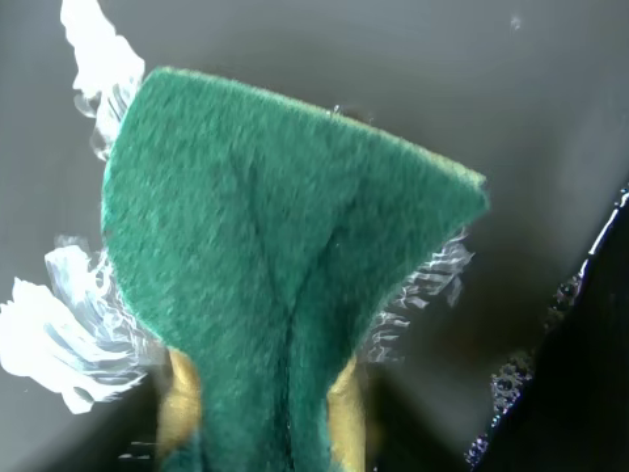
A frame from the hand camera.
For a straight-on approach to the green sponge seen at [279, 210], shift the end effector 0cm to the right and 4cm up.
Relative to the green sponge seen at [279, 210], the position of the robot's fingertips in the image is lower.
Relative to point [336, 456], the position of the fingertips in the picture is higher.
